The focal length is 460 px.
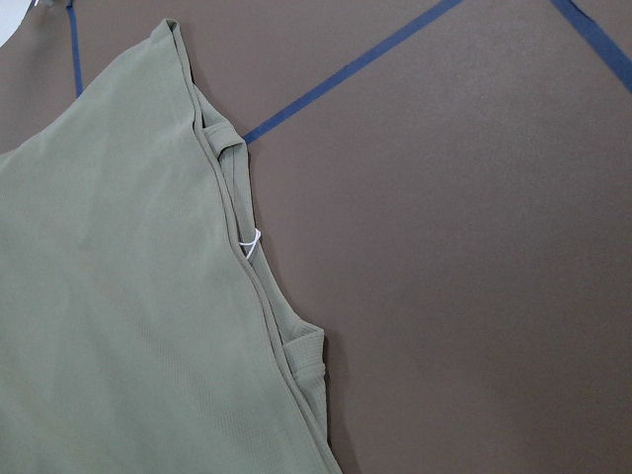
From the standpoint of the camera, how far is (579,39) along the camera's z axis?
0.258m

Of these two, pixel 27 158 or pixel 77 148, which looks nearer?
pixel 77 148

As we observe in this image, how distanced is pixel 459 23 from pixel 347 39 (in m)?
0.081

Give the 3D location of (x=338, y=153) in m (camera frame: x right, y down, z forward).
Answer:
(0.014, -0.056, 0.309)

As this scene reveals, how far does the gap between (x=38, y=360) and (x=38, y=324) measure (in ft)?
0.109

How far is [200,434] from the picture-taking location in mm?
290

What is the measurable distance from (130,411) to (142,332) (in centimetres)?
5.5

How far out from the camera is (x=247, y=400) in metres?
0.281

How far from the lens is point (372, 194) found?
0.289 metres

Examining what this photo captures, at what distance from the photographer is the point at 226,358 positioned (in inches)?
11.74

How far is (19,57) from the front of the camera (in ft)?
1.940

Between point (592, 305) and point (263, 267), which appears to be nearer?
point (592, 305)

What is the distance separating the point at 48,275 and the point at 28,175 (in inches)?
5.55

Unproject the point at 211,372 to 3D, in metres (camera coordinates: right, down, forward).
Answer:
(-0.070, 0.091, 0.303)

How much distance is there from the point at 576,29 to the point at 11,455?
1.650ft

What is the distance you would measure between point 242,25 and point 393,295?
279 millimetres

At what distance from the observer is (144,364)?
329 mm

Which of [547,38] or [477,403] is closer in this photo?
[477,403]

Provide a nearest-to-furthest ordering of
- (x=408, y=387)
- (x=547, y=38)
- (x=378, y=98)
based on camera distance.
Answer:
(x=408, y=387) → (x=547, y=38) → (x=378, y=98)

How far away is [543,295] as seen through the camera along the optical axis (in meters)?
0.228

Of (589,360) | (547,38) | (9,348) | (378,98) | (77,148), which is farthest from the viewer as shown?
(77,148)

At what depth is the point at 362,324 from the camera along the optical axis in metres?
0.267

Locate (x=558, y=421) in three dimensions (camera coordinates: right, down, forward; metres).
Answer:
(0.110, 0.085, 0.209)
